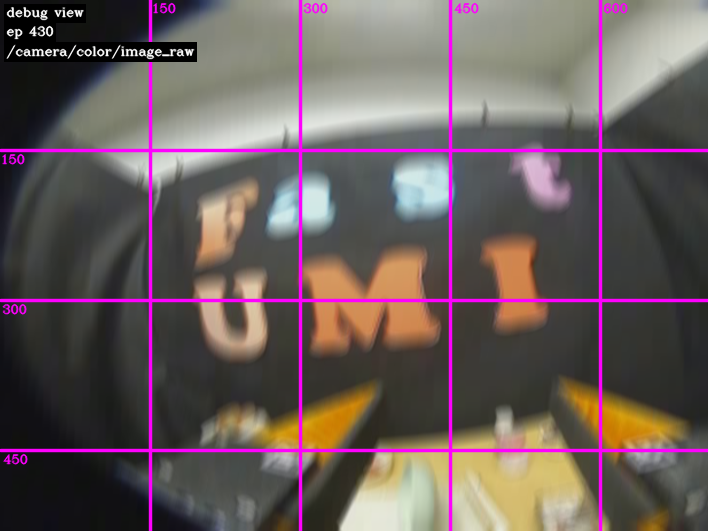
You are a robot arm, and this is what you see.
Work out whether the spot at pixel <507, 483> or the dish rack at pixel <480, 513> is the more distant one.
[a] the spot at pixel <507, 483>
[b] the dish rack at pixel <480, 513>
[a] the spot at pixel <507, 483>
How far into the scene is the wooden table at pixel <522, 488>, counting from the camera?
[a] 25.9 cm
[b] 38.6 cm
[b] 38.6 cm
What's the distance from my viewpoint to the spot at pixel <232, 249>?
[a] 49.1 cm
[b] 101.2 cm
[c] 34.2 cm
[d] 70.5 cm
[b] 101.2 cm
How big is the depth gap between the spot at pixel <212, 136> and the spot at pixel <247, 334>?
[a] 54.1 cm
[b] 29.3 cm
[a] 54.1 cm
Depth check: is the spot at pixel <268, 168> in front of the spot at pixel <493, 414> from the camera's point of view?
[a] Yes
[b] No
[b] No
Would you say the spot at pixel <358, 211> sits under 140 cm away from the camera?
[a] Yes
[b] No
[a] Yes
